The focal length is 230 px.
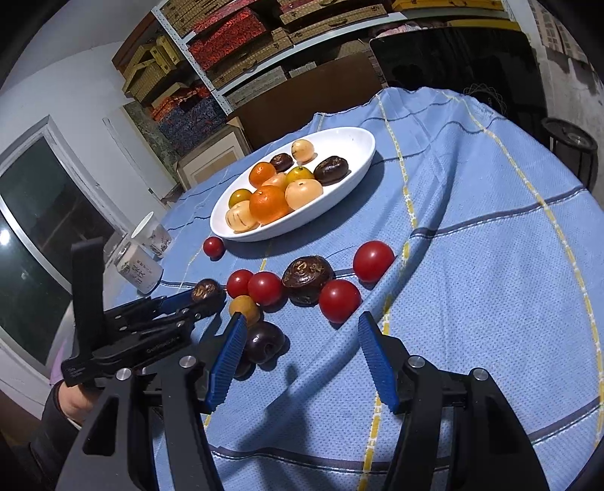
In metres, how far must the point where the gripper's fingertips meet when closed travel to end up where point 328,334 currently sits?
0.040

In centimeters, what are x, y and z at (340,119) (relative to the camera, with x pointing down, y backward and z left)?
(-32.1, -46.7, -8.5)

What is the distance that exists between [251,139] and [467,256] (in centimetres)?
139.3

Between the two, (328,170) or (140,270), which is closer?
(328,170)

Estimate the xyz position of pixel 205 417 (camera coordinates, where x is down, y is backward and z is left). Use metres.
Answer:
(0.137, -0.152, 0.084)

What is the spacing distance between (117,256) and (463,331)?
495 millimetres

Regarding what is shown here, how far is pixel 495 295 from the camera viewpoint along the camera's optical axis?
11.1 cm

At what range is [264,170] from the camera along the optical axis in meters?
0.341

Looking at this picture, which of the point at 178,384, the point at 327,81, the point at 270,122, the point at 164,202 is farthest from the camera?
the point at 164,202

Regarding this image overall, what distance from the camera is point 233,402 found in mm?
153

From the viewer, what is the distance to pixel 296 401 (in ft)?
0.402

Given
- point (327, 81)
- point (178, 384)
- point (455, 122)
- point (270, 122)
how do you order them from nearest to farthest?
point (178, 384) < point (455, 122) < point (327, 81) < point (270, 122)

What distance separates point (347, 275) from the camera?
187mm

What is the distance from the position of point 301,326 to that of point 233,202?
217 millimetres

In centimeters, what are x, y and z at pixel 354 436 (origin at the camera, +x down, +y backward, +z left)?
(10.3, -10.3, -2.9)

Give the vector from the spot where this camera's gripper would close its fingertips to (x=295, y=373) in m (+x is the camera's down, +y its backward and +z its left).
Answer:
(0.045, -0.020, 0.007)

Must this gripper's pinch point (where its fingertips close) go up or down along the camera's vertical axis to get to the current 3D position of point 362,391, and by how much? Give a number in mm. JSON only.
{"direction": "down", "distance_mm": 44}

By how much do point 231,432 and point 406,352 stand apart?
0.146 meters

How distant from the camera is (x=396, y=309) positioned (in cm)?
14.6

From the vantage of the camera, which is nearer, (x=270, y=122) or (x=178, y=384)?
(x=178, y=384)

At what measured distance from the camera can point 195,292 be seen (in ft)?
0.757

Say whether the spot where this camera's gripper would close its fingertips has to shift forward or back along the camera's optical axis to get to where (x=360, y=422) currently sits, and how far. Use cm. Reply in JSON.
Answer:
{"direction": "back", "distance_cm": 2.2}

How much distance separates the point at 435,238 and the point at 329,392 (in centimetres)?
13.8

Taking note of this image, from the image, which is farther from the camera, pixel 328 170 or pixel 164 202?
pixel 164 202

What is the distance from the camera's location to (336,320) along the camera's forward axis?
14.9 centimetres

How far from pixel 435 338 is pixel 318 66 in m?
1.299

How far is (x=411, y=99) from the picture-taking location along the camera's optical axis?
385mm
